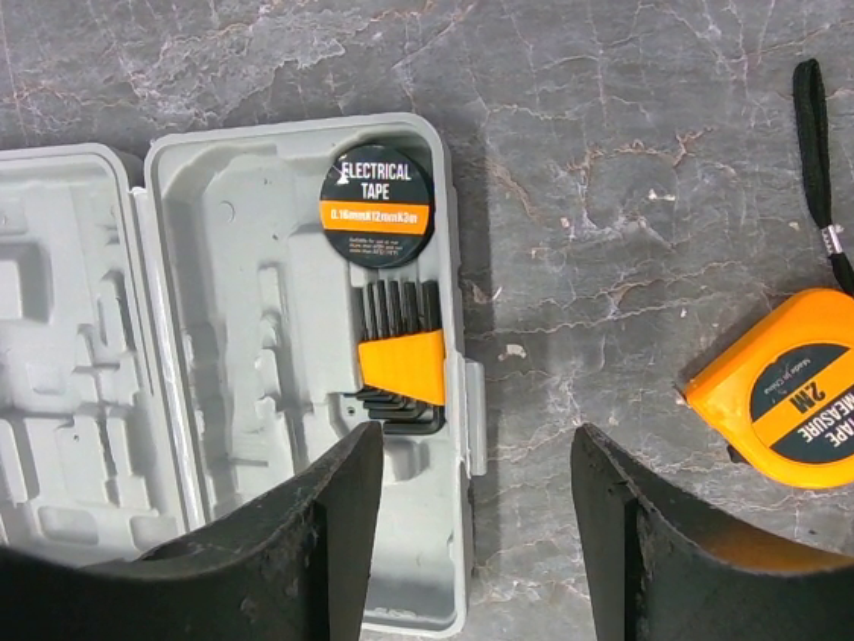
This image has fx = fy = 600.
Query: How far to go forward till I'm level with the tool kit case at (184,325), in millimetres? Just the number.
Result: 90
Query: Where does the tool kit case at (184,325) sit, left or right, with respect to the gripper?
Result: left
